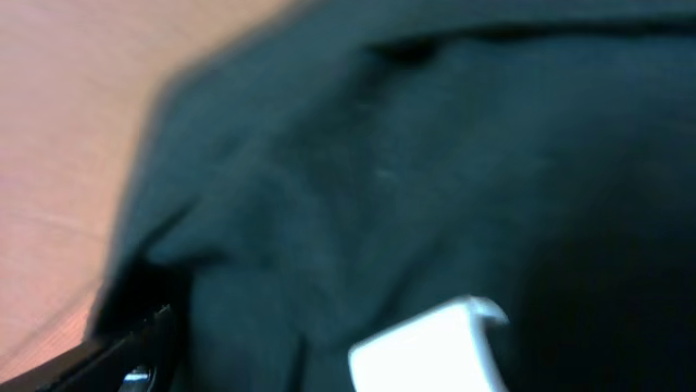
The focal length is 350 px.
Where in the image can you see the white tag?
(430,348)

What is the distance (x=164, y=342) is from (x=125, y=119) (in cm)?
24.0

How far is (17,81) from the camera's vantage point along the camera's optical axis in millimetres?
225

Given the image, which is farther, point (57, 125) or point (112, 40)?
point (57, 125)

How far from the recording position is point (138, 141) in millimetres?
288

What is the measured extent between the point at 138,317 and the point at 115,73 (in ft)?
0.75

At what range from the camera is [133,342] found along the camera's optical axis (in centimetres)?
7.5

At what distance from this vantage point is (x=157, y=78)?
25.9cm

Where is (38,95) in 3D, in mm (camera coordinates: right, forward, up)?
(-206, 235, 67)

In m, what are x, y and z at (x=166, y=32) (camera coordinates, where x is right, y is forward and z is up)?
(-0.123, 0.241, 0.112)

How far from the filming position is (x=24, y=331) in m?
0.38

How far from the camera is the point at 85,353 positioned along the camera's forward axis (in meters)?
0.07

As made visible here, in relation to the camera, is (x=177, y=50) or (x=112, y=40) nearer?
(x=112, y=40)

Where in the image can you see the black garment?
(435, 163)

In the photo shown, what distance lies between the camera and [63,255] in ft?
1.10

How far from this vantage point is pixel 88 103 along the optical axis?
25.2 centimetres

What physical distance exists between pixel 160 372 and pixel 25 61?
0.791 ft

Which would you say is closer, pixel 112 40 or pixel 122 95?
pixel 112 40

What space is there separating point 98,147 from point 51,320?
0.799 feet
